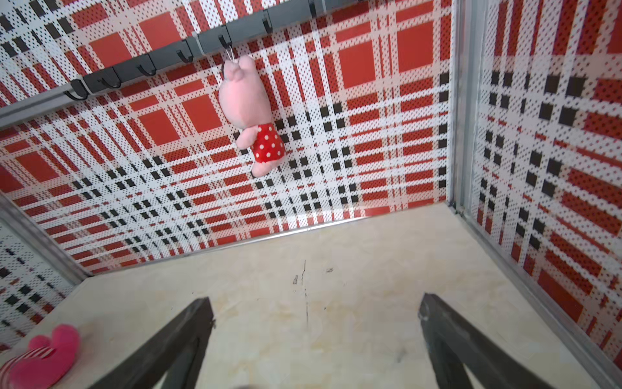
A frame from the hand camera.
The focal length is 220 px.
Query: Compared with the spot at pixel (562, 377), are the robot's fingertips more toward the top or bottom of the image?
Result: Top.
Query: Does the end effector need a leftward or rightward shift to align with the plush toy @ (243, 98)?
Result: Left.
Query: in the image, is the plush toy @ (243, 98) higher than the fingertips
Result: Yes.
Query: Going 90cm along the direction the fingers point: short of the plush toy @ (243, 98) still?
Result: No.
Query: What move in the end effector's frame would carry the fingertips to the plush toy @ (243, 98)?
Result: Left: 12.8cm, up: 5.4cm and forward: 35.4cm.
